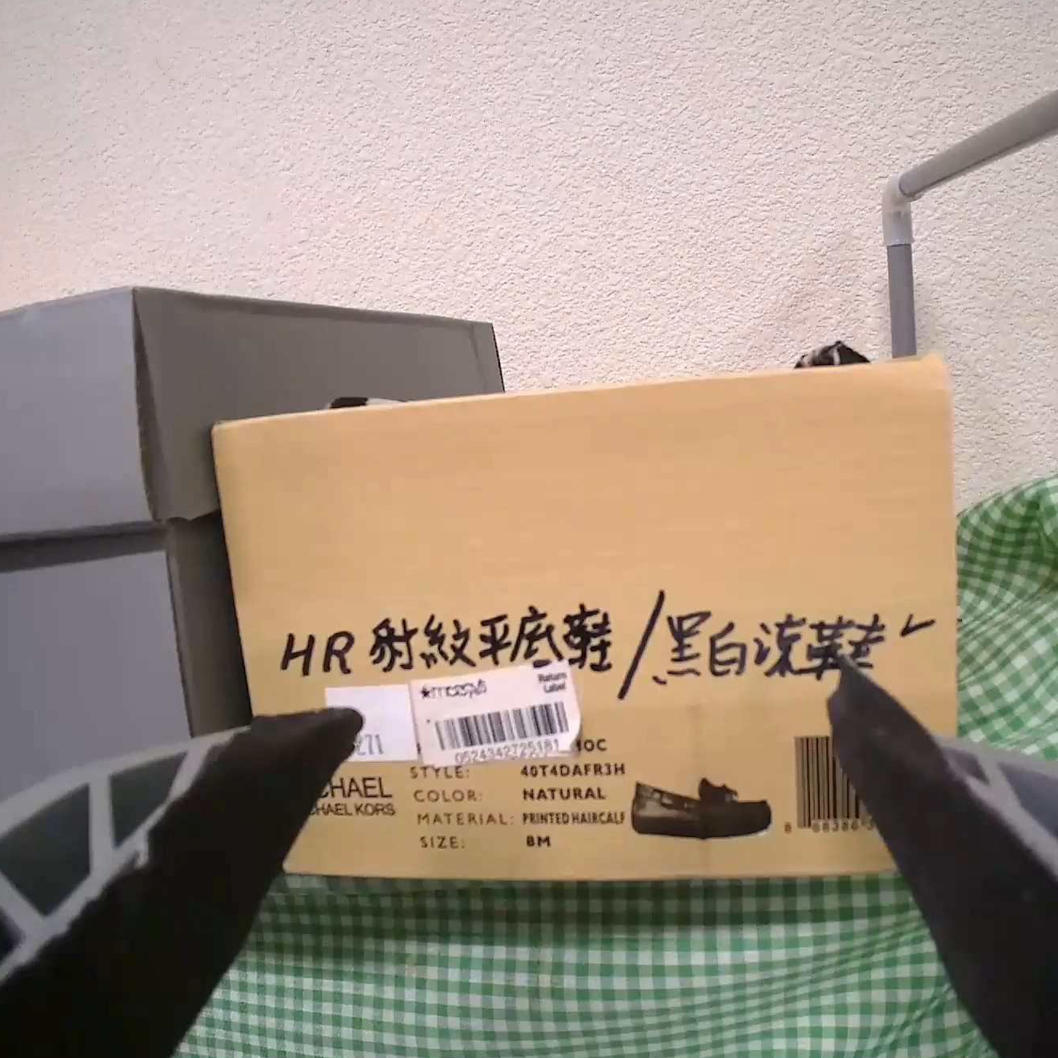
- Before I pick it up, is the box seen at (600, 594) wider than 0.05m?
- Yes
- What is the true length of the box seen at (600, 594), not its size in pixels?
- Probably 0.137m.
- need distance the box seen at (600, 594) to the shoe seen at (714, 814)
- ~0.049m
